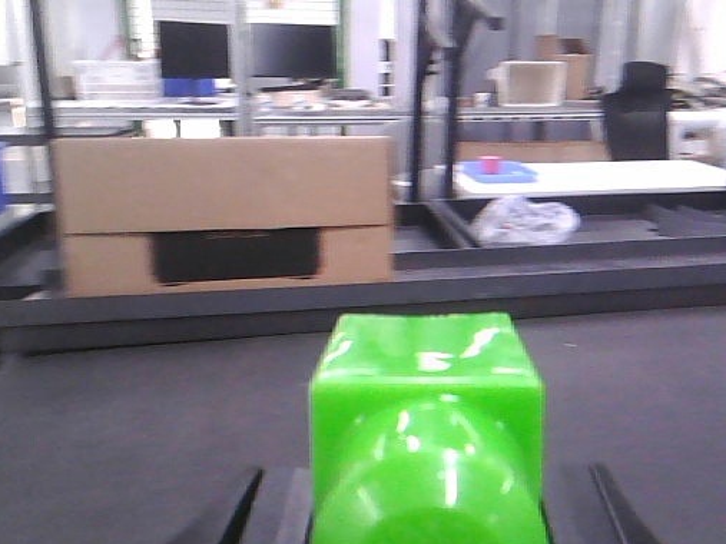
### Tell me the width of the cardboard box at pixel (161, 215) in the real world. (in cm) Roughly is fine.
I'd estimate 21 centimeters.

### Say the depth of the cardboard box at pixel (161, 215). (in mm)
About 961 millimeters.

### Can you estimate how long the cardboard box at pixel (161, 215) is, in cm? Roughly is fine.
Around 44 centimeters, longest side.

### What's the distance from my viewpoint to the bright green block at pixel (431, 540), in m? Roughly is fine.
Close to 0.09 meters.

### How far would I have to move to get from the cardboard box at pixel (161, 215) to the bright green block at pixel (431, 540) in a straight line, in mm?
Roughly 951 millimeters in a straight line.

